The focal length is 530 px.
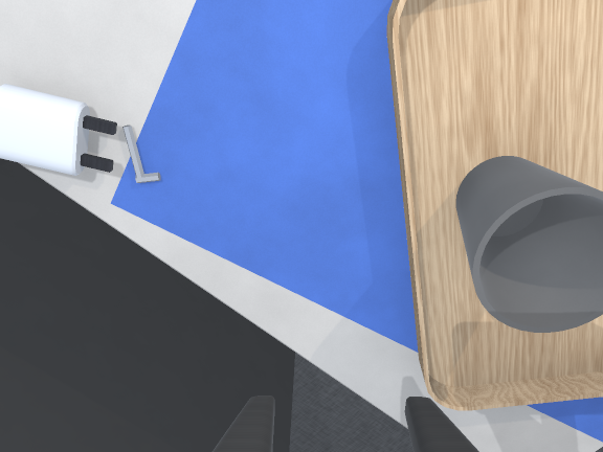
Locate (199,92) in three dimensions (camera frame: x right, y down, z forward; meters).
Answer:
(-0.056, -0.073, 0.291)

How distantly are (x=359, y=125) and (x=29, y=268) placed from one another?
1.895 feet

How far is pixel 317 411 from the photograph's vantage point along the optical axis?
47.62 inches

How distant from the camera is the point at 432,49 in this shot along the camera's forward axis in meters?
0.276

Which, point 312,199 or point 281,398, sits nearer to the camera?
point 312,199

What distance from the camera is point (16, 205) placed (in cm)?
77.6

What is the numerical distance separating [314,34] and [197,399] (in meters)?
0.589

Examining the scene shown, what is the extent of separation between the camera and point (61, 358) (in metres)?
0.632

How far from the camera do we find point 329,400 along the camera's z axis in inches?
47.03

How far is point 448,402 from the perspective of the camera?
0.349m

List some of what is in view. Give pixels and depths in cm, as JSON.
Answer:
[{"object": "charger", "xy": [46, 131], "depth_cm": 28.3}, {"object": "hex key", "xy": [136, 158], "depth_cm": 30.3}, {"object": "cup", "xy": [542, 245], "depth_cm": 29.3}, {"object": "tray", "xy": [527, 105], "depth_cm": 28.6}]

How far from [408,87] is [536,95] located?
0.222ft

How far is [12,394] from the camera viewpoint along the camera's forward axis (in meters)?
0.557

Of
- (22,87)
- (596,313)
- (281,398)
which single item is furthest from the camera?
(281,398)

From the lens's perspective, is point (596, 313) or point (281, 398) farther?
point (281, 398)

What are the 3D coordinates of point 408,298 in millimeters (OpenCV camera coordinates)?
(69, 47, 342)

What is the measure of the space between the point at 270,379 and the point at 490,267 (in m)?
0.658

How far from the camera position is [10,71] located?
28.9 centimetres
